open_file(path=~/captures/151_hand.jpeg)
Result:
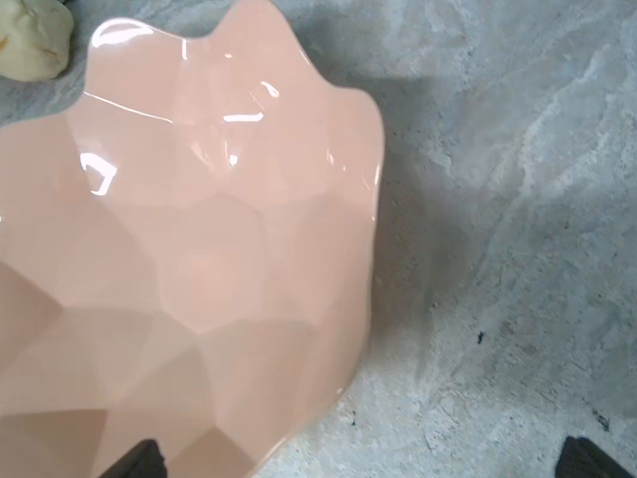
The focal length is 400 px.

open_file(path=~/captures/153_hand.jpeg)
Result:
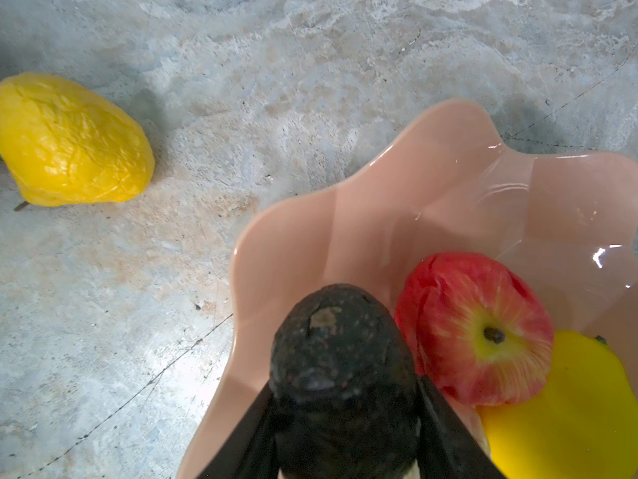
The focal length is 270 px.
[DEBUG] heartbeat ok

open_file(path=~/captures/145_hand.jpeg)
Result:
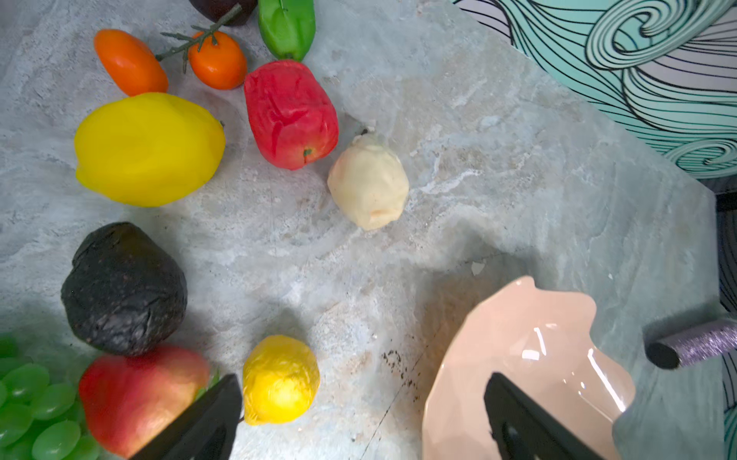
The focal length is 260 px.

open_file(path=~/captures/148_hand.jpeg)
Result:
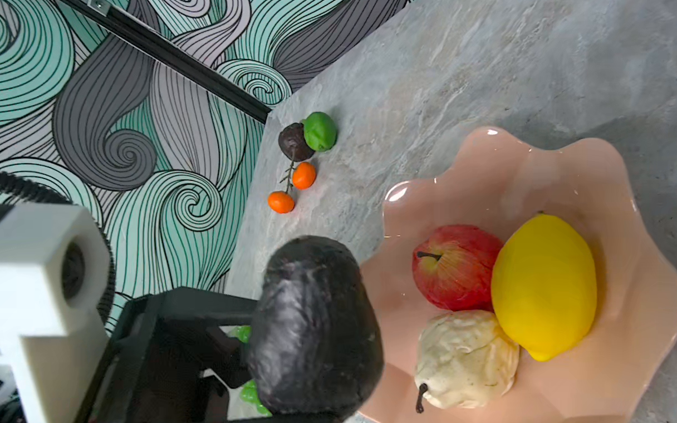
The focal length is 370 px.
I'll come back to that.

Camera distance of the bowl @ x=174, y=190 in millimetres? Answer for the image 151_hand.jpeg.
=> 272 millimetres
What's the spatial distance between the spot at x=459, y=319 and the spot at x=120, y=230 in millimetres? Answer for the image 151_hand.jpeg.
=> 216 millimetres
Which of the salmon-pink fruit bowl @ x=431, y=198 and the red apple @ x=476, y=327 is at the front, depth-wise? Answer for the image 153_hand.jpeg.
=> the red apple
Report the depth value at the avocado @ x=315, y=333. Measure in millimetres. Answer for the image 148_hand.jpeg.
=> 131 millimetres
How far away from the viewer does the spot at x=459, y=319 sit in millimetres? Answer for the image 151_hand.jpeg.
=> 198 millimetres
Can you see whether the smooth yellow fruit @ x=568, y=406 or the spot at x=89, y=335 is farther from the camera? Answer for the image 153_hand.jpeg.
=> the spot at x=89, y=335
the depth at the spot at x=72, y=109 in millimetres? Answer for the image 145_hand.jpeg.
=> 193 millimetres
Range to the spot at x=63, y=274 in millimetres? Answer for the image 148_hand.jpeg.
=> 116 millimetres
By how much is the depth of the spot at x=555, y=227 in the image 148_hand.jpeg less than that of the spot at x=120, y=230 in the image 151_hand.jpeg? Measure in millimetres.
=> 40 millimetres
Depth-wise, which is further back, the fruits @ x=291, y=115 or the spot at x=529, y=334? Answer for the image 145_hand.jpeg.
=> the spot at x=529, y=334
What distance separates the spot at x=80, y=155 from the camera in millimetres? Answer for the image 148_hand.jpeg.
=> 702 millimetres
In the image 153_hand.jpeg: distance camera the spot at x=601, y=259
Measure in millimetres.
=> 136 millimetres
